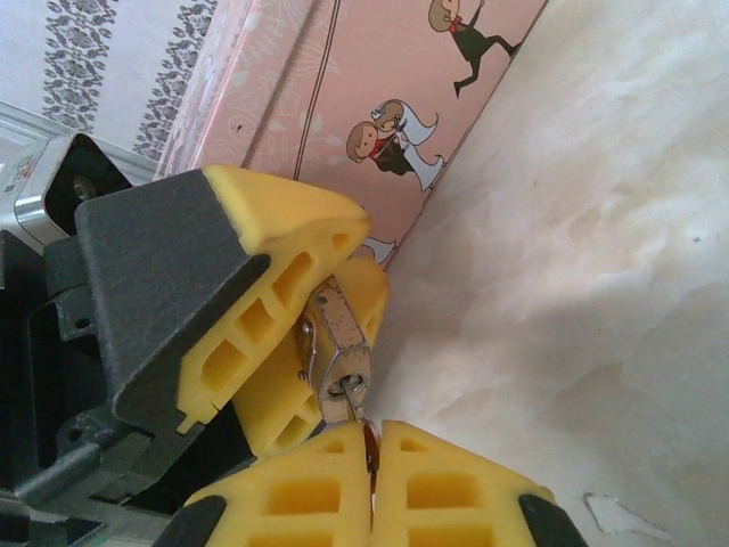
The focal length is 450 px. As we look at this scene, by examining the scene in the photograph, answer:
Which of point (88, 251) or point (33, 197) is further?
point (33, 197)

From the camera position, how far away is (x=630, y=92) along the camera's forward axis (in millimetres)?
115

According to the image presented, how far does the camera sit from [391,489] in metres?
0.066

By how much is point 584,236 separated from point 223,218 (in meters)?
0.088

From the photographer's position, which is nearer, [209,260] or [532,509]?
[532,509]

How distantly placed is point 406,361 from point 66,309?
104mm

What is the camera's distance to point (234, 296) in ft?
0.286

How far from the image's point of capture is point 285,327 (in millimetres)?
102

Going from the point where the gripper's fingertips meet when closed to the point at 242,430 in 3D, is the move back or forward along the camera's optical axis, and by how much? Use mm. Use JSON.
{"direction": "forward", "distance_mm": 22}

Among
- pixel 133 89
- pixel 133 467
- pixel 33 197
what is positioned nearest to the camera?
pixel 133 467

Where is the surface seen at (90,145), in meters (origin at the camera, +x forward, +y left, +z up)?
(0.154, 0.095, 0.046)

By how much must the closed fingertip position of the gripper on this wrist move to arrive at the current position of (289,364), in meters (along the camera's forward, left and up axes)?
(0.026, 0.021, 0.013)

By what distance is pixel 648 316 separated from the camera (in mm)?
96

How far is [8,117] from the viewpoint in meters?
0.687

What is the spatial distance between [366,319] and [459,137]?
8.2 centimetres

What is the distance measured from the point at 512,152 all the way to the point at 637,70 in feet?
0.131

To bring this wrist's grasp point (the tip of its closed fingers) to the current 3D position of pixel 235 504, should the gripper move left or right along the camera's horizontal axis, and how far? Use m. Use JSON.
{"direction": "left", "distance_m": 0.019}

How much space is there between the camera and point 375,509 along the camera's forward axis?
61mm

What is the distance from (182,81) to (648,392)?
0.695 meters

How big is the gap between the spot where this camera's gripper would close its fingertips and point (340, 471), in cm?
2.3

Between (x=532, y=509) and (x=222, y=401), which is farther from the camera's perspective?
(x=222, y=401)

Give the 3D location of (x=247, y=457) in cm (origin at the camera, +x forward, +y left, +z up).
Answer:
(11.2, 2.9, -4.5)

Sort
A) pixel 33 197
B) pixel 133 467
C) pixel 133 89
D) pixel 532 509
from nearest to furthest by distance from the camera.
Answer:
pixel 532 509, pixel 133 467, pixel 33 197, pixel 133 89

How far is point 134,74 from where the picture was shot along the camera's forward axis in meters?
0.624

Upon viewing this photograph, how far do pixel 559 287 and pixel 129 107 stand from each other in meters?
0.749

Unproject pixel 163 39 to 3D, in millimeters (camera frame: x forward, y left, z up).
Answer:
(571, 259, 307)

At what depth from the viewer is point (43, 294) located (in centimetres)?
10.5
